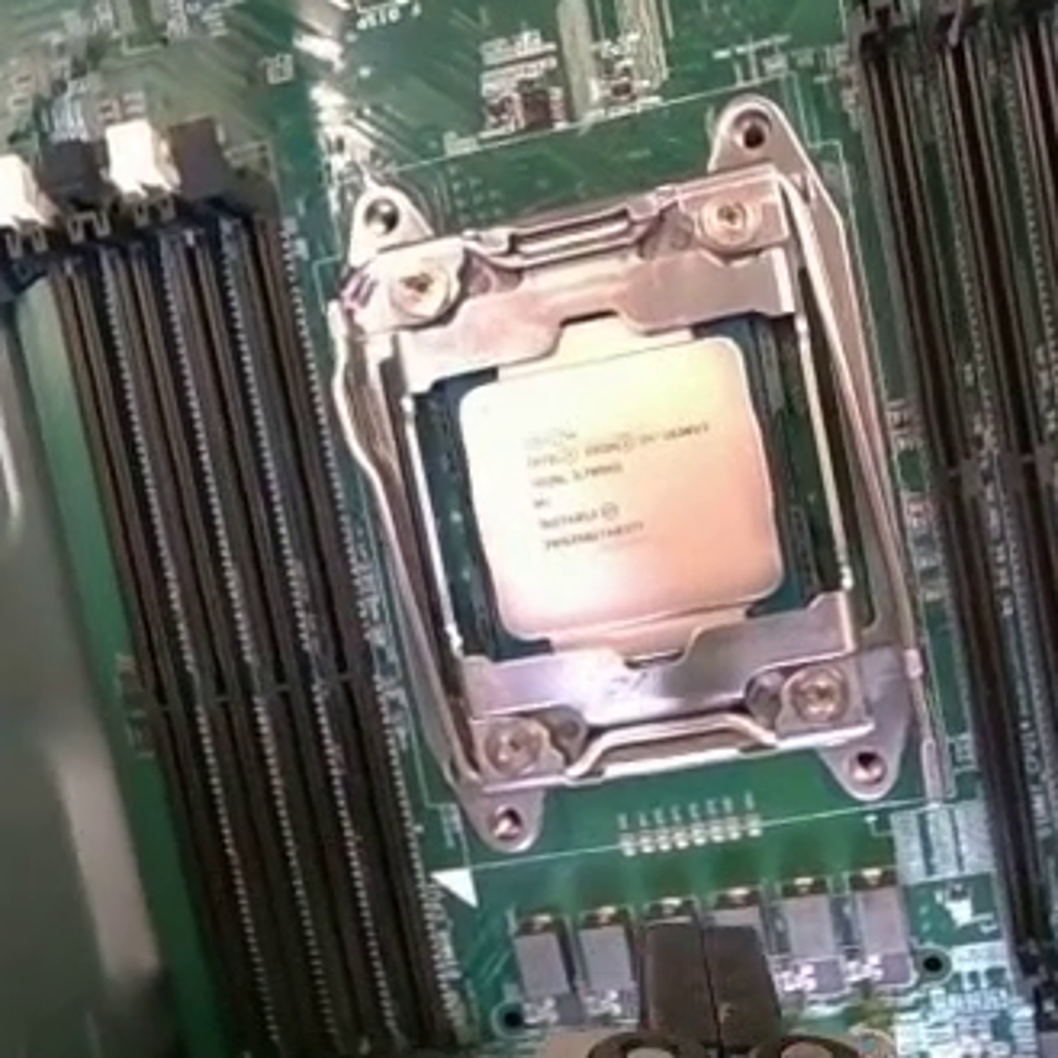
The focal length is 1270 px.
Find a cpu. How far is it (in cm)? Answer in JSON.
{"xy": [612, 483], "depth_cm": 18.2}
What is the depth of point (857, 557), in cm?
18.3
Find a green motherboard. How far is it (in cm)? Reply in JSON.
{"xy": [638, 17], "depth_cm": 18.2}
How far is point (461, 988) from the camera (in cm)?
20.3
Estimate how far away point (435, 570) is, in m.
0.190
